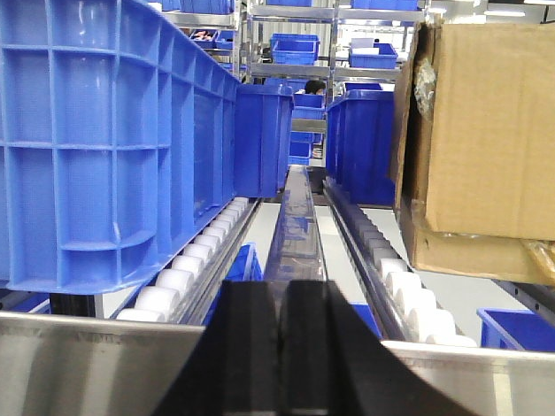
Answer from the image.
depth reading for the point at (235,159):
658 mm
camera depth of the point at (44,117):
243 mm
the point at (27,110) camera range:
242 mm
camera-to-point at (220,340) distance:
88 mm
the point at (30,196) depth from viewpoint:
255 mm
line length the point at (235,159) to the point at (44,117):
421 mm
